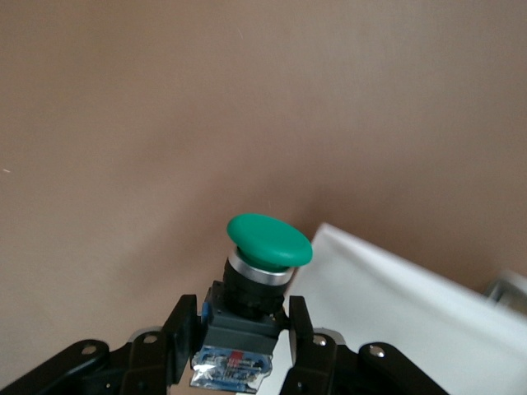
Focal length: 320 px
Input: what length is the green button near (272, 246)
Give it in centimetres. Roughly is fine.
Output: 4 cm.
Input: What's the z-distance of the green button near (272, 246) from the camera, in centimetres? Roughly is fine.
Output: 13 cm from the camera.
